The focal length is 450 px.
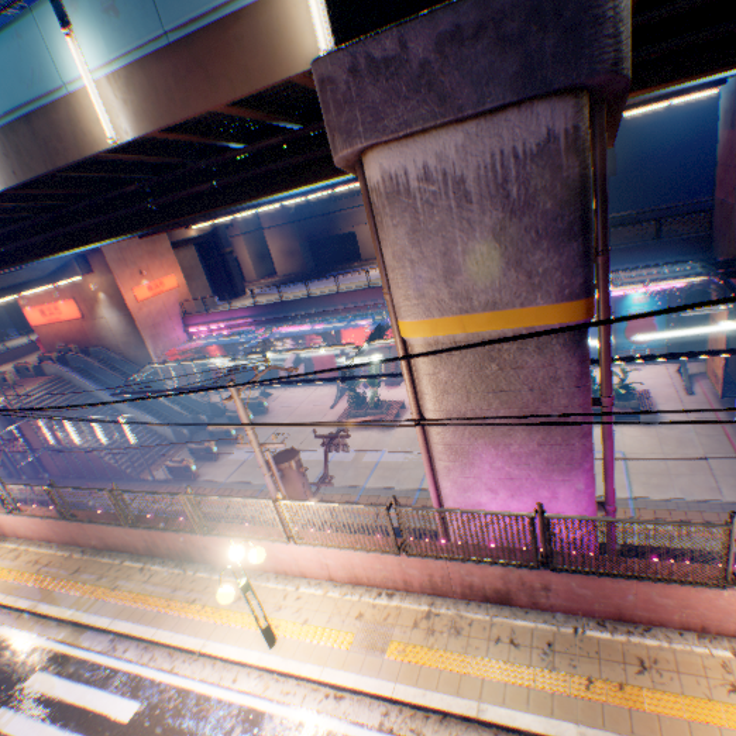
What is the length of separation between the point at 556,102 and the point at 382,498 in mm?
18336

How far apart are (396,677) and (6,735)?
7.56 meters

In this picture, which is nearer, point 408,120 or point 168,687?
point 408,120

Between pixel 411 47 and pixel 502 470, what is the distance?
280 inches

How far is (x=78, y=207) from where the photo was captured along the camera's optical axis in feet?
48.7

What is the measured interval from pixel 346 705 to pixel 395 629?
1453 mm

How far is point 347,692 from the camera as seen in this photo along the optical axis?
7.45 meters

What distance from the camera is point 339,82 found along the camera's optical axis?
682cm

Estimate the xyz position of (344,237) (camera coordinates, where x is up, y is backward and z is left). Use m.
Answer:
(15.53, -55.17, 2.68)

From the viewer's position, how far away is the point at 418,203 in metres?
7.19

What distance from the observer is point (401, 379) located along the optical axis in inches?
1313

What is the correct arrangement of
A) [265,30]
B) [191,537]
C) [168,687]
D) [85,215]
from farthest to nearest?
[85,215]
[191,537]
[168,687]
[265,30]

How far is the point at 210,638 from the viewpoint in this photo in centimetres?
899

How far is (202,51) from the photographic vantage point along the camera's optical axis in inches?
323

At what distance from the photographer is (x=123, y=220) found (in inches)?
586

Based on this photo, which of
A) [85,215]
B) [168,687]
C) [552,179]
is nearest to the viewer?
[552,179]

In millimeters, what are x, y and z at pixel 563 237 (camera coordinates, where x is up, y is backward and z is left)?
(1898, -6648, -2878)

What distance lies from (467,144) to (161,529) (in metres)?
10.6

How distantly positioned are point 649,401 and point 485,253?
2010 centimetres

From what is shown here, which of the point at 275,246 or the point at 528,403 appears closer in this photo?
the point at 528,403

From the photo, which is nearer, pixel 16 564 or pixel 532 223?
pixel 532 223

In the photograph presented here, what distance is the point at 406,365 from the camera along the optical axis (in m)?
9.01

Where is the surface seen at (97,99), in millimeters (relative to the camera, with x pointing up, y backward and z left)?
(5261, -9306, 5298)
